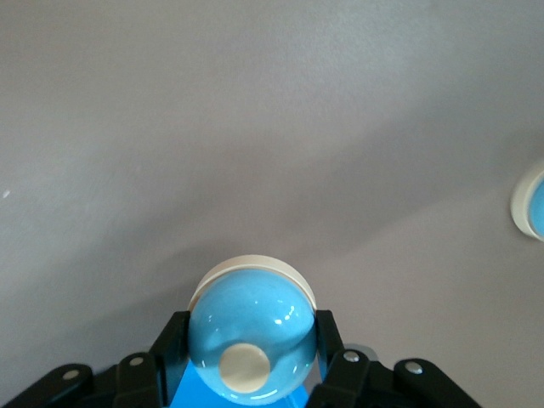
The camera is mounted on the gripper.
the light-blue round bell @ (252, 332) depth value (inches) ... 4.9
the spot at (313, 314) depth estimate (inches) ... 5.6
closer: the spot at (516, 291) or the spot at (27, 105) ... spot at (27, 105)
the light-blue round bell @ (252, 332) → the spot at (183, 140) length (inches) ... 6.1
